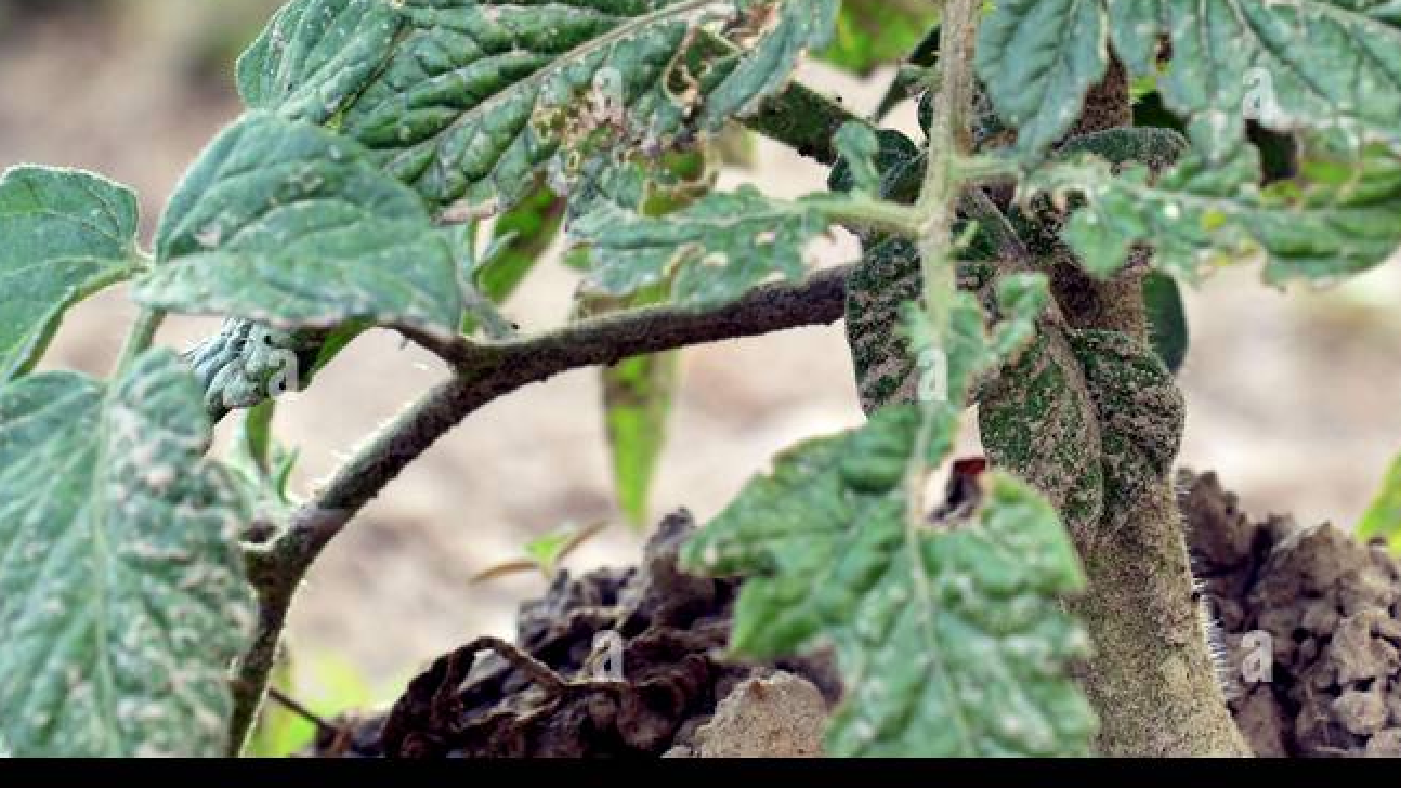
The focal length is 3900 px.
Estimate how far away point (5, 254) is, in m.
0.442
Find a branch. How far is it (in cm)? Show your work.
Position in the image: (473, 397)
Edges: (252, 583), (849, 273)
Apparent span = sqrt((849 - 252)^2 + (583 - 273)^2) = 673 px
Actual span: about 8.2 cm
Depth = focal length * actual span / apparent span = 3900 * 8.2 / 673 = 47.5 cm
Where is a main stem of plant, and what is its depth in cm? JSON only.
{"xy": [1148, 518], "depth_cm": 48.7}
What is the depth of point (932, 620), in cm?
37.8
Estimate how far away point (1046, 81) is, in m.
0.409
